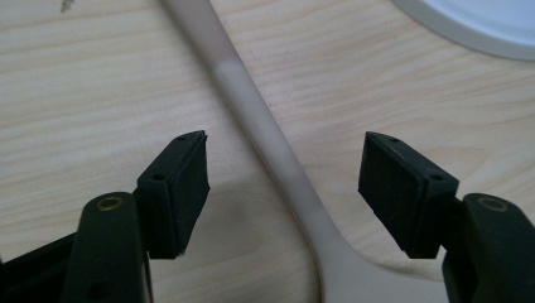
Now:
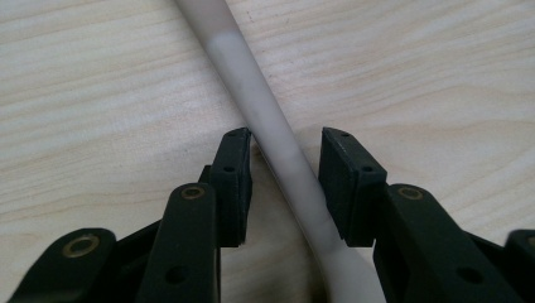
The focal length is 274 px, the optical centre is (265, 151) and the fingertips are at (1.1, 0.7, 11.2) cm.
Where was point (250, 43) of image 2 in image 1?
[252, 76]
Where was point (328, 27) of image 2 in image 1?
[318, 67]
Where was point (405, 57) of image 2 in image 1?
[380, 94]
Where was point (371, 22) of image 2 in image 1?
[352, 64]
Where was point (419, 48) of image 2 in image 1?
[390, 87]
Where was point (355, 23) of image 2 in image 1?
[339, 65]
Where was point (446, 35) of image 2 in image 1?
[410, 78]
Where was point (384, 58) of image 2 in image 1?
[363, 94]
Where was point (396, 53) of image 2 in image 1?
[373, 90]
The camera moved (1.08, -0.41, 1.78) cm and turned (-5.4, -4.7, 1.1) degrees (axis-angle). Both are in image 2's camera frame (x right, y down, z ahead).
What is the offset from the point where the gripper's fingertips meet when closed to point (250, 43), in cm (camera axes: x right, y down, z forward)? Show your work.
Same point in image 1: (252, 76)
Lens distortion: small
Corrected for the turn = (252, 76) rotated by (5.4, 4.7, -1.1) degrees = (273, 48)
Disparity in x = 273 − 250 = 23 px
Pixels from centre = 273 − 265 = 8 px
Depth = (focal length × move right − pixels from centre × move ahead) ÷ disparity = (274 × 1.08 − 8 × 1.78) ÷ 23 = (295.92 − 14.24) ÷ 23 = 281.68 ÷ 23 = 12.2 cm
Right of the camera = (x − centre x) × depth ÷ focal length = (250 − 265) × 12.2 ÷ 274 = -0.7 cm
Down from the camera = (y − centre y) × depth ÷ focal length = (43 − 151) × 12.2 ÷ 274 = -4.8 cm
From the fingertips = (right, down, depth) − fingertips = (-0.7, -4.8, 12.2) − (1.1, 0.7, 11.2) = (-1.8, -5.5, 1.0) cm
If I closed now, would that point be between the fingertips? no
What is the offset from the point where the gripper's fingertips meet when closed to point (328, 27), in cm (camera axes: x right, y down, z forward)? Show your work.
Same point in image 1: (318, 67)
Lens distortion: small
Corrected for the turn = (318, 67) rotated by (5.4, 4.7, -1.1) degrees = (342, 35)
Disparity in x = 342 − 328 = 14 px
Pixels from centre = 342 − 265 = 77 px
Depth = (focal length × move right − pixels from centre × move ahead) ÷ disparity = (274 × 1.08 − 77 × 1.78) ÷ 14 = (295.92 − 137.06) ÷ 14 = 158.86 ÷ 14 = 11.3 cm
Right of the camera = (x − centre x) × depth ÷ focal length = (328 − 265) × 11.3 ÷ 274 = 2.6 cm
Down from the camera = (y − centre y) × depth ÷ focal length = (27 − 151) × 11.3 ÷ 274 = -5.1 cm
From the fingertips = (right, down, depth) − fingertips = (2.6, -5.1, 11.3) − (1.1, 0.7, 11.2) = (1.5, -5.8, 0.1) cm
If I closed now, would that point be between the fingertips? no
